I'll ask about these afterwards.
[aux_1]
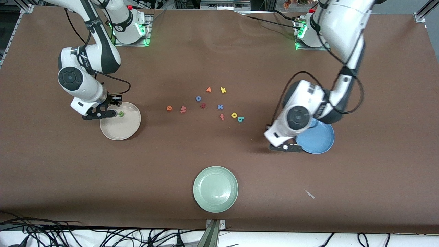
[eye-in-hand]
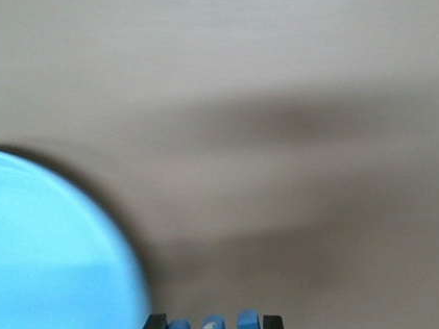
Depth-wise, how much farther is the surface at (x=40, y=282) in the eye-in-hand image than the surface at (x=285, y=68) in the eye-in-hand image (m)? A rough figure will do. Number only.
0.05
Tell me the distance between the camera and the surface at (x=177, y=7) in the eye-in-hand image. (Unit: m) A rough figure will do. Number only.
0.22
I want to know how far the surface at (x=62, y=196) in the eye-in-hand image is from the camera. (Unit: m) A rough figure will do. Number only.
0.25
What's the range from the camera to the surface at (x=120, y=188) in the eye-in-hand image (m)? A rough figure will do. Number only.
0.25
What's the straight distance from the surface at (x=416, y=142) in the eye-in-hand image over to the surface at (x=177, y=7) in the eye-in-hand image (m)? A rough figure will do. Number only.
0.15
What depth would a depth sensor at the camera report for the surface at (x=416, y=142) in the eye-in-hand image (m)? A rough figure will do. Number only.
0.22
